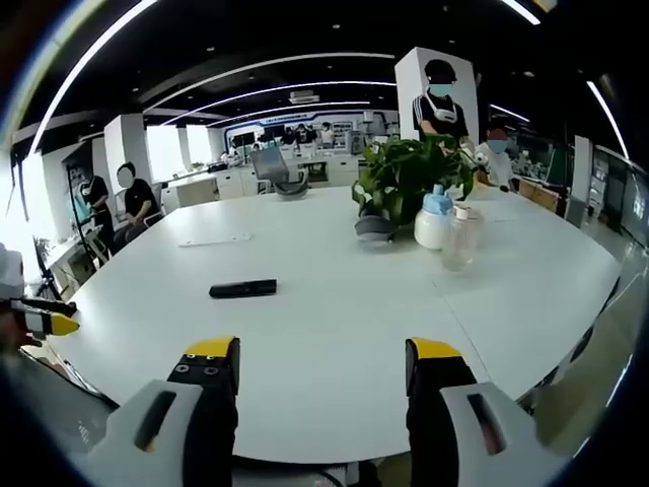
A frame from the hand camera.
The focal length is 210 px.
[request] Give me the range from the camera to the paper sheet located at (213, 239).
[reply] 683 mm
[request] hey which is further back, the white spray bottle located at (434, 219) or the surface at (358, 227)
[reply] the surface at (358, 227)
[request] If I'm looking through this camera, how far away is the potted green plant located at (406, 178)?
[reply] 493 mm
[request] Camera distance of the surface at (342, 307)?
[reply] 367 mm
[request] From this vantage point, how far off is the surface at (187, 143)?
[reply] 4713 mm
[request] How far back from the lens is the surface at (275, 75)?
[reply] 3393 mm
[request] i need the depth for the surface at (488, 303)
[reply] 309 mm
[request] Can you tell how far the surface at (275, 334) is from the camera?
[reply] 320 mm
